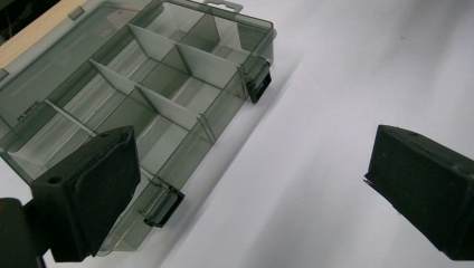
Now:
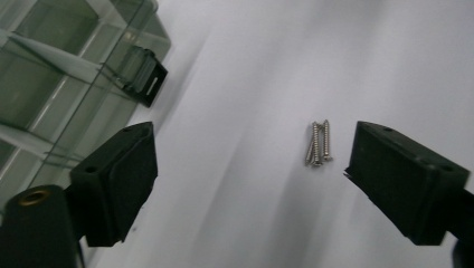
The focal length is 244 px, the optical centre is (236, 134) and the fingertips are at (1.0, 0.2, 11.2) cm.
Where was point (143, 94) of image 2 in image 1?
[254, 92]
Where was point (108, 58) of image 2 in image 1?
[245, 61]
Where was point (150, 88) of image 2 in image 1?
[258, 90]
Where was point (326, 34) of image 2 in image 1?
[397, 67]
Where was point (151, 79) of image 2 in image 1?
[261, 83]
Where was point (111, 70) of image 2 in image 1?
[244, 70]
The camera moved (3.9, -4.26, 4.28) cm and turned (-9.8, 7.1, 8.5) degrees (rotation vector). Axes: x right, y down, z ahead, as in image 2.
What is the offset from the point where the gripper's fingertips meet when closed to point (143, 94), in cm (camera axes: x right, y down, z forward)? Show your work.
Same point in image 1: (254, 92)
Lens distortion: small
Corrected for the turn = (254, 92) rotated by (9.8, -7.1, -8.5) degrees = (214, 47)
Disparity in x = 214 - 143 = 71 px
Pixels from centre = 214 - 236 = -22 px
Depth = (focal length * move right - pixels from centre * move ahead) / disparity = (244 * 3.9 - (-22) * 4.28) / 71 = (951.6 - (-94.16)) / 71 = 1045.76 / 71 = 14.7 cm
Right of the camera = (x - centre x) * depth / focal length = (143 - 236) * 14.7 / 244 = -5.6 cm
Down from the camera = (y - centre y) * depth / focal length = (94 - 134) * 14.7 / 244 = -2.4 cm
From the fingertips = (right, down, depth) - fingertips = (-5.6, -2.4, 14.7) - (1.0, 0.2, 11.2) = (-6.6, -2.6, 3.5) cm
If I closed now, would that point be between the fingertips? no
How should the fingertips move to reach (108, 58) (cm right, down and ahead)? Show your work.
Same point in image 1: (245, 61)
Lens distortion: small
Corrected for the turn = (245, 61) rotated by (9.8, -7.1, -8.5) degrees = (199, 14)
Disparity in x = 199 - 108 = 91 px
Pixels from centre = 199 - 236 = -37 px
Depth = (focal length * move right - pixels from centre * move ahead) / disparity = (244 * 3.9 - (-37) * 4.28) / 91 = (951.6 - (-158.36)) / 91 = 1109.96 / 91 = 12.2 cm
Right of the camera = (x - centre x) * depth / focal length = (108 - 236) * 12.2 / 244 = -6.4 cm
Down from the camera = (y - centre y) * depth / focal length = (58 - 134) * 12.2 / 244 = -3.8 cm
From the fingertips = (right, down, depth) - fingertips = (-6.4, -3.8, 12.2) - (1.0, 0.2, 11.2) = (-7.4, -4.0, 1.0) cm
If I closed now, would that point be between the fingertips? no
